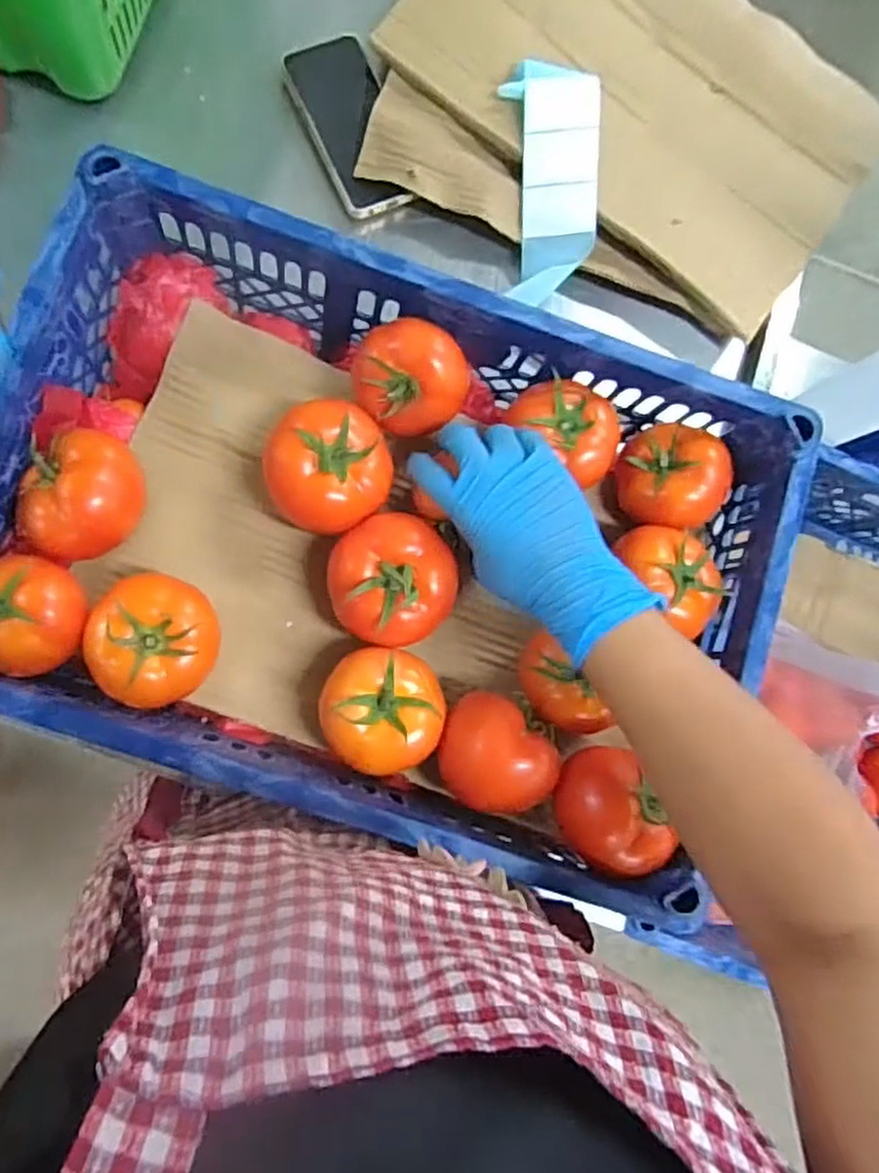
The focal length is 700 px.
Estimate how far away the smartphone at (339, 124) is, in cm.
61.3
